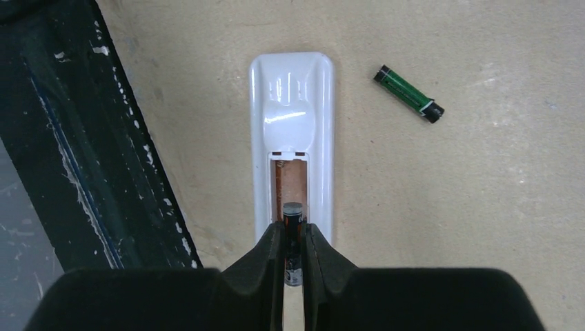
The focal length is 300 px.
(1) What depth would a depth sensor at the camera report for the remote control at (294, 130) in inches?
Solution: Estimated at 6.5 inches.
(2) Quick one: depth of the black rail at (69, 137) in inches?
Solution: Depth: 8.4 inches.
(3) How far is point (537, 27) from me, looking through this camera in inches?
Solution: About 6.1 inches.
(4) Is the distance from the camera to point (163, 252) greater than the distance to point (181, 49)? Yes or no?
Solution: Yes.
